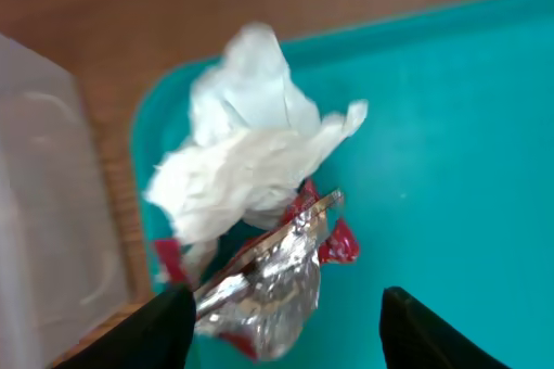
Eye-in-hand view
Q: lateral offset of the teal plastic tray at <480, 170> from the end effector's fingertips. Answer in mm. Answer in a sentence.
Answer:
Seen from the wrist camera, the teal plastic tray at <480, 170> is offset from the fingertips by 115 mm right.
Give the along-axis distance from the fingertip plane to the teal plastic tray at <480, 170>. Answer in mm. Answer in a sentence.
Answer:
The remaining forward travel before the fingers are even with the teal plastic tray at <480, 170> is 118 mm.
